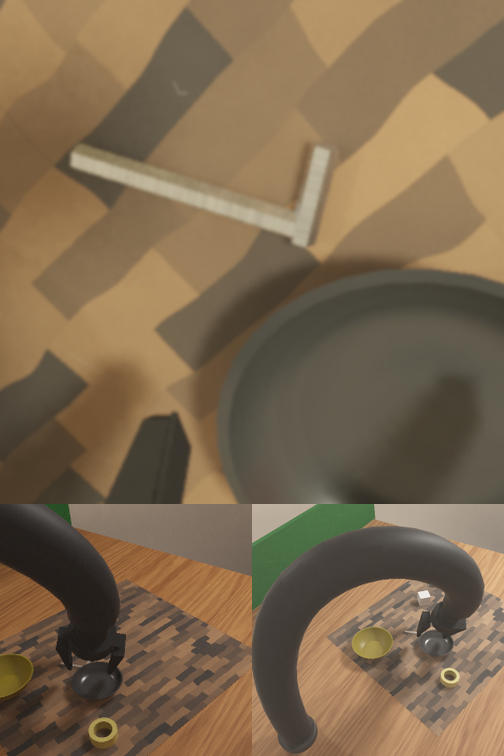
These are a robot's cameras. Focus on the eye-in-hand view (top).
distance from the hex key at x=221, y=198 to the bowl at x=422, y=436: 0.077 meters.
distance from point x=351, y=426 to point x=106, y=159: 0.088 meters.
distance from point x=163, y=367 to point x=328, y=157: 0.078 meters.
